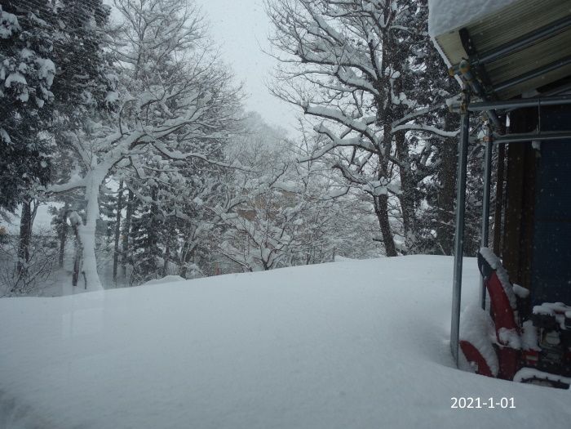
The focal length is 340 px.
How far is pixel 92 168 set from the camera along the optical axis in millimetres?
10367

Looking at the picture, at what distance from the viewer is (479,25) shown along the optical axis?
213 centimetres

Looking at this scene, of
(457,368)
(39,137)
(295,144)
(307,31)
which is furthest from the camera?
(295,144)

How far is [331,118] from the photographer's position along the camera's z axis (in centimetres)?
1030

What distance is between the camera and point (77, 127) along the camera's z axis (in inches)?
387

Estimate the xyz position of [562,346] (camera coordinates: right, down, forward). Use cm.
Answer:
(194, 92, 241)

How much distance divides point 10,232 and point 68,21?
314 inches

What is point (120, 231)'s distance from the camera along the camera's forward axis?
2123 centimetres

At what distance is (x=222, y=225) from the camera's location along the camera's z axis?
564 inches

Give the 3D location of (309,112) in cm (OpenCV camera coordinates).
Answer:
(71, -302, 1018)

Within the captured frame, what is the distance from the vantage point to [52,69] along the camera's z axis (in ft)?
21.1

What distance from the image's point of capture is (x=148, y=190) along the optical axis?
1556 cm

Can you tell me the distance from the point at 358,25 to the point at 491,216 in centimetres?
760

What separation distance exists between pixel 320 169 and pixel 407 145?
3.19 m

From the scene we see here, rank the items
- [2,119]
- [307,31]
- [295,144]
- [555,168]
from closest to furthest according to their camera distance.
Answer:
1. [555,168]
2. [2,119]
3. [307,31]
4. [295,144]

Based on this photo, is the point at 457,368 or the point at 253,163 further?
the point at 253,163

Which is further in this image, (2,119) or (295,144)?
(295,144)

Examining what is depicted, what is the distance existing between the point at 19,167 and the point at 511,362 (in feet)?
29.7

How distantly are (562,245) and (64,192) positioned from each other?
12.5 m

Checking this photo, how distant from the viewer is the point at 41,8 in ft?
21.5

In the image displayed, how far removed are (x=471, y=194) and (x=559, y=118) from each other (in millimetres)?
9188

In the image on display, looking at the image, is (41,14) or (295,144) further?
(295,144)

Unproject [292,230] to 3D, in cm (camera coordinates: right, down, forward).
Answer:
(28, 62, 1381)
